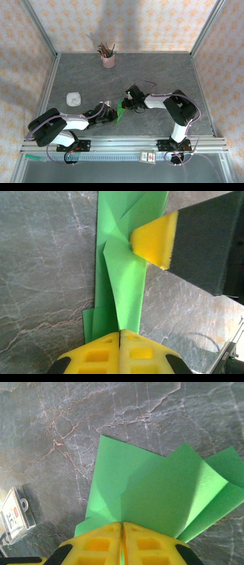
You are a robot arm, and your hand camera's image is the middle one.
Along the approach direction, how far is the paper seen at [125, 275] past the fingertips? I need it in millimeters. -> 36
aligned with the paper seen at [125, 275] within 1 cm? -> No.
